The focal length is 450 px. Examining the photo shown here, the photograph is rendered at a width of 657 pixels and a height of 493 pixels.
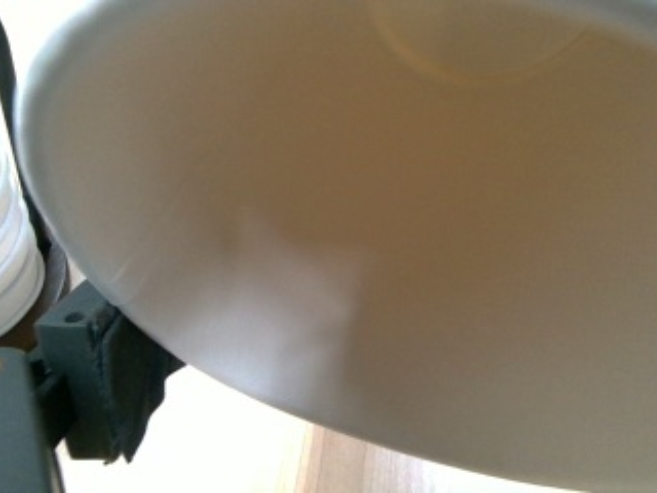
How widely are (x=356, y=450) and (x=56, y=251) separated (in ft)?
0.56

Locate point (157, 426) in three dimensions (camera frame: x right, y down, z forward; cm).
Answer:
(-7.3, 7.6, 18.8)

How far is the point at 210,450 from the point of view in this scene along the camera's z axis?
187mm

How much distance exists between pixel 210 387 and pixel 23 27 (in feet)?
1.08

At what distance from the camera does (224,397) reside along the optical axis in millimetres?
203

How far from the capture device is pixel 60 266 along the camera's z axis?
8.34 inches

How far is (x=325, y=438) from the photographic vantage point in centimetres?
20.3

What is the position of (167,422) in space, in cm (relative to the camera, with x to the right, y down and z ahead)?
(-6.9, 7.5, 19.0)

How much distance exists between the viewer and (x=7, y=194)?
166 mm

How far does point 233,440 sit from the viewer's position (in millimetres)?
192

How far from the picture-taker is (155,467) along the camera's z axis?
0.18 metres

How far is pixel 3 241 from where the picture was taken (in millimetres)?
166

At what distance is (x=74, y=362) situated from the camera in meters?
0.07

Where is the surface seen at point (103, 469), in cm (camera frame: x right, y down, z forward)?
(-8.8, 8.8, 17.4)
